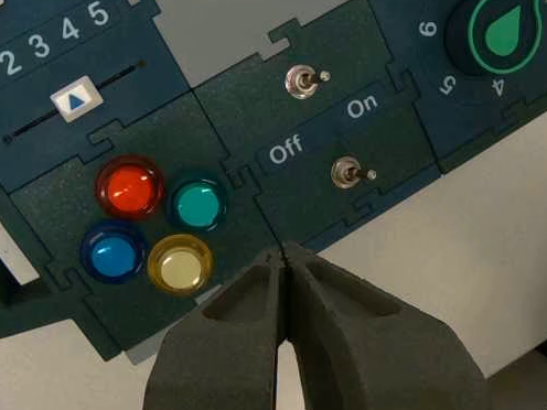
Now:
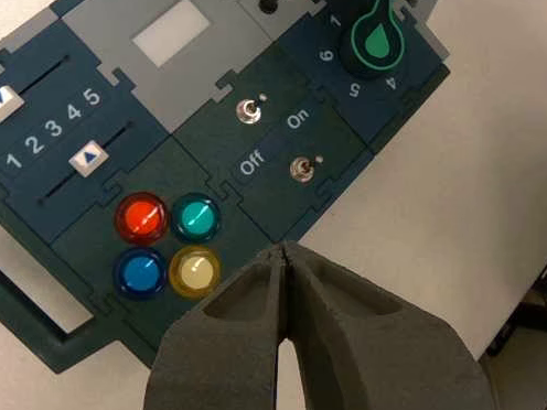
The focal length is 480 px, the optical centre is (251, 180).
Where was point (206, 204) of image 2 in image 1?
[214, 189]
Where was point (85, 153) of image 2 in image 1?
[71, 96]
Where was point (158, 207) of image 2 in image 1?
[152, 180]
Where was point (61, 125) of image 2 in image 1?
[49, 43]
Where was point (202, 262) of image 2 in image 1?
[189, 258]
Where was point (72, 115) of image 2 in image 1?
[67, 33]
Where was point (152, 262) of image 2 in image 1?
[130, 244]
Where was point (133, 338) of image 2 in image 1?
[90, 321]
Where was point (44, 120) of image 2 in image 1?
[28, 32]
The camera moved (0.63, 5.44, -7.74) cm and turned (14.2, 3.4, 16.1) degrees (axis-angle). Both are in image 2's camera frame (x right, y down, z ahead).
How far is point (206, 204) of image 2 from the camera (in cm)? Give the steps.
Match in image 1: (214, 189)
Lens distortion: small
Without the rotation = (214, 189) rotated by (-14.2, -3.4, -16.1) degrees = (205, 325)
Shift in y = 325 - 204 = 121 px
Pixels from centre = 325 - 180 = 145 px
Depth = (focal length * move down - pixels from centre * move ahead) / shift = (480 * 5.44 - 145 * (-7.74)) / 121 = (2611.2 - (-1122.3)) / 121 = 3733.5 / 121 = 30.9 cm
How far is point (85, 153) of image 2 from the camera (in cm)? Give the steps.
Match in image 1: (71, 96)
Lens distortion: small
Without the rotation = (71, 96) rotated by (-14.2, -3.4, -16.1) degrees = (38, 272)
Shift in y = 272 - 153 = 119 px
Pixels from centre = 272 - 180 = 92 px
Depth = (focal length * move down - pixels from centre * move ahead) / shift = (480 * 5.44 - 92 * (-7.74)) / 119 = (2611.2 - (-712.08)) / 119 = 3323.28 / 119 = 27.9 cm
